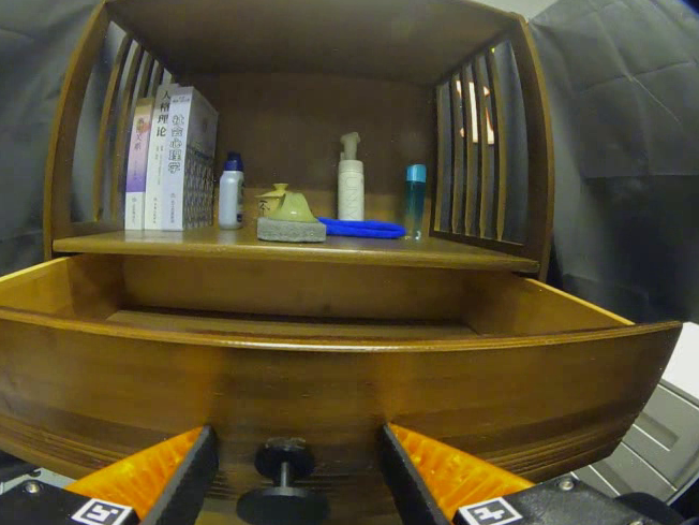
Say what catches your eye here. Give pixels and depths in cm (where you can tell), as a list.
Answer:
- round dark knob (283, 485)
- blue cloth (363, 228): 51.1 cm
- white pump bottle (352, 177): 57.3 cm
- slim teal-capped bottle (415, 199): 58.6 cm
- wooden cabinet (300, 24): 40.3 cm
- grey sponge (291, 230): 36.1 cm

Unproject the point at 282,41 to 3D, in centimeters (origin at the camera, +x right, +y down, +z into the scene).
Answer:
(-9.1, -42.1, 46.2)

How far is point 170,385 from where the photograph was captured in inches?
5.09

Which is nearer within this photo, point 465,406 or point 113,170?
point 465,406

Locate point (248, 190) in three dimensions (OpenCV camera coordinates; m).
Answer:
(-0.187, -0.158, 0.633)

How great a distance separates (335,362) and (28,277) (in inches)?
11.36

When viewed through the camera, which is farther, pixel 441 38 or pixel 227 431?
pixel 441 38

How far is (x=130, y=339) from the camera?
12.4 centimetres

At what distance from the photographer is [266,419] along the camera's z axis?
0.451ft

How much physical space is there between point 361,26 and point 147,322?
1.847 feet

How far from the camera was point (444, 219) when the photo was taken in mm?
650

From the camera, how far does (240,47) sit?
473 mm

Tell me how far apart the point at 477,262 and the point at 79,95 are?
486mm

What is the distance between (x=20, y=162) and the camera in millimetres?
575

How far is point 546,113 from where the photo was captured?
33.1 centimetres

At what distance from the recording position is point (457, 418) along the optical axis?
15.2 centimetres

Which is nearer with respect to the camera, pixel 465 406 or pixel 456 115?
pixel 465 406

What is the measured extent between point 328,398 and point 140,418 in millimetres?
92
